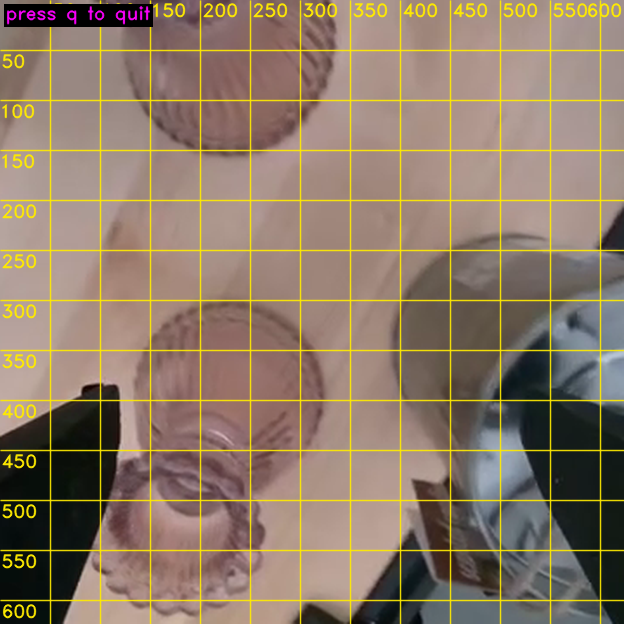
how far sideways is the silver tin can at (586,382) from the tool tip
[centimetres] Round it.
About 6 cm right.

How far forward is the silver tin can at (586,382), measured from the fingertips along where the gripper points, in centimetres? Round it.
Roughly 1 cm.

